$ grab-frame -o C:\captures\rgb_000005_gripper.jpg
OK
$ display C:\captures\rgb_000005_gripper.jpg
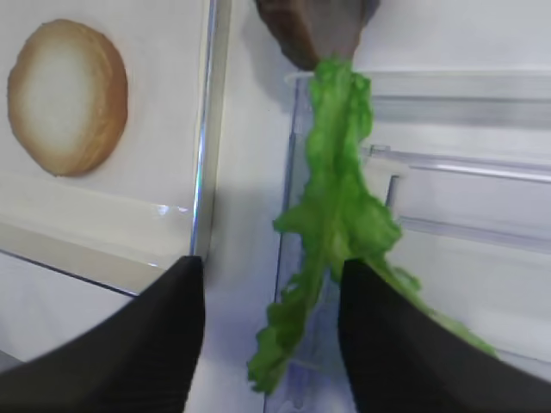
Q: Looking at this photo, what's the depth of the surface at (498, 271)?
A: I'd say 17.6 cm.
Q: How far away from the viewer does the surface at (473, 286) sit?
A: Somewhere near 18.0 cm.
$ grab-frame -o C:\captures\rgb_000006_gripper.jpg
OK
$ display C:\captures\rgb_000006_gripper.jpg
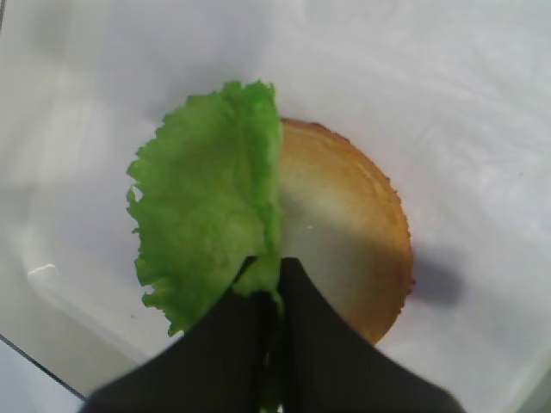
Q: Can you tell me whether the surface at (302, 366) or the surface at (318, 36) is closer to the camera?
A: The surface at (302, 366) is the nearer one.
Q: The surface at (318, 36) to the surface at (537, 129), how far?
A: Approximately 7.6 cm.
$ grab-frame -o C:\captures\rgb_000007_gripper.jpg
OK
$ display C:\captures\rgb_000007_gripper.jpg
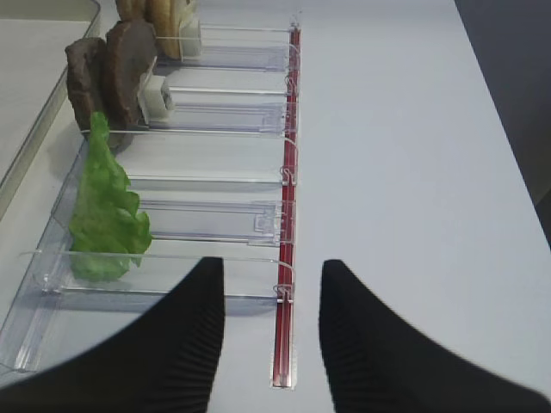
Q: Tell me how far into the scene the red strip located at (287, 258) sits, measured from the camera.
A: Around 31.5 cm.
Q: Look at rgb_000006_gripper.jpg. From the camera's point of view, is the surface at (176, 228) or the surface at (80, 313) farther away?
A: The surface at (80, 313) lies farther out.
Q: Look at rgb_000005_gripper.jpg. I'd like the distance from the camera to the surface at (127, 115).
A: The camera is 26.0 cm from the surface at (127, 115).
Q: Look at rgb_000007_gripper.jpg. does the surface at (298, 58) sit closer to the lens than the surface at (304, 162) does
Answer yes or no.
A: no
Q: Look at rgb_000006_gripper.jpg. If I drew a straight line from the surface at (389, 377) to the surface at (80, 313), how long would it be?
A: They're about 19.7 cm apart.
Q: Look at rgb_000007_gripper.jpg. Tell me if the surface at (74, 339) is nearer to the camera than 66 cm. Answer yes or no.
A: yes
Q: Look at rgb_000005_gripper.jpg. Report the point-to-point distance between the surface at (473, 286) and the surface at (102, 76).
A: Approximately 22.2 cm.
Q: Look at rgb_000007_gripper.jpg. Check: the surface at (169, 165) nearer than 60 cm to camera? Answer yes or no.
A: yes
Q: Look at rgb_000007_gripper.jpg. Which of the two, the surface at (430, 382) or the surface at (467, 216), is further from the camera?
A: The surface at (467, 216) is the more distant one.
